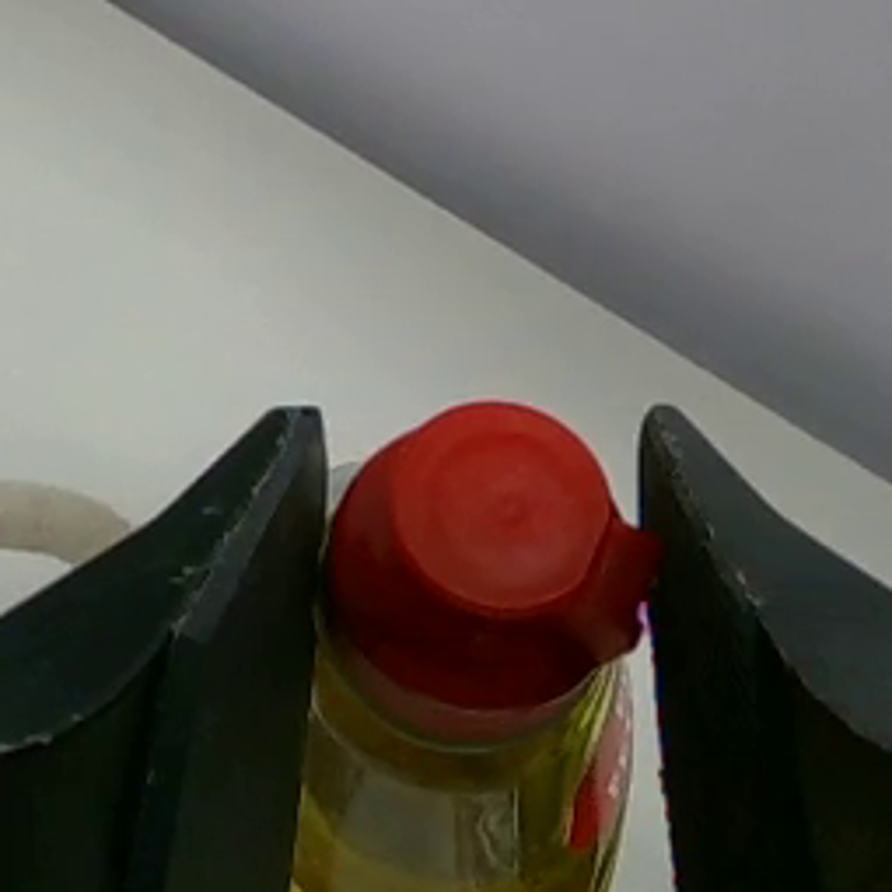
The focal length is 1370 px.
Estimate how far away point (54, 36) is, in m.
0.583
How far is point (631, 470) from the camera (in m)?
0.480
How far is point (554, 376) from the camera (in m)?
0.504
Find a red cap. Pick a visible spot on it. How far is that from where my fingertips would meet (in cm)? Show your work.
Where the fingertips would meet: pixel (474, 444), depth ≈ 14.9 cm
Red cap: pixel (491, 578), depth ≈ 12.2 cm
Ahead = object depth − fingertip depth = 12.2 − 14.9 = -2.7 cm
Right of the fingertips ≈ 0.1 cm
Down from the fingertips ≈ 0.9 cm
Distance = √(ahead² + right² + down²) = √((-2.7)² + 0.1² + 0.9²) = 2.8 cm
